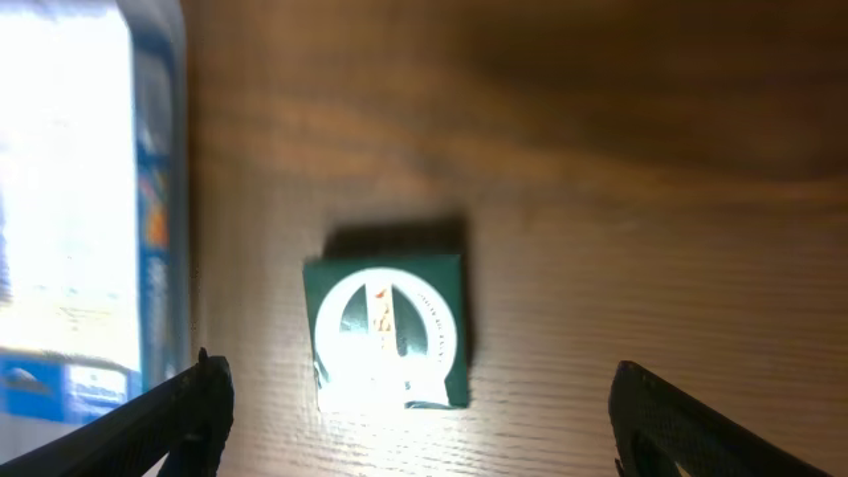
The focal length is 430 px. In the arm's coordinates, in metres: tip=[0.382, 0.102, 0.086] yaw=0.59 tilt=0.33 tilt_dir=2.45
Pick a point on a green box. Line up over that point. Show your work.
Green box: pixel (384, 302)
Spot straight below the gripper: (439, 305)
Gap right in the picture ~ -0.022 m
Gap up in the picture ~ 0.001 m
Picture right, in the arm's axes = (cos(yaw), sin(yaw)) = (cos(0.59), sin(0.59)) = (0.831, 0.556)
Picture up, in the arm's axes = (-sin(yaw), cos(yaw)) = (-0.556, 0.831)
Move = gap right * picture right + gap up * picture up = -0.022 * (0.831, 0.556) + 0.001 * (-0.556, 0.831) = (-0.019, -0.011) m
New position = tip + move = (0.382, 0.102) + (-0.019, -0.011) = (0.363, 0.091) m
Distance to move = sqrt((-0.019)**2 + (-0.011)**2) = 0.022 m
Already lined up (within 0.02 m)? 0.022 >= 0.02, so no
